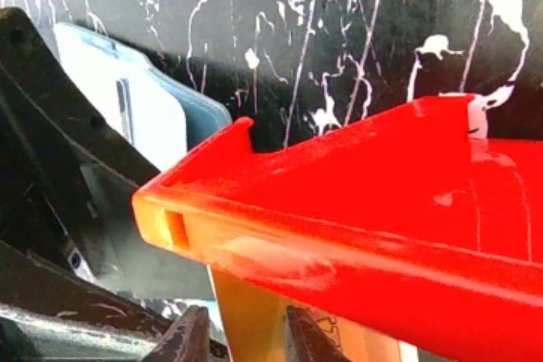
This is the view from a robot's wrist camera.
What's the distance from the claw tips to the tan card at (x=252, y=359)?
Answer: I'd put it at 0.5 inches.
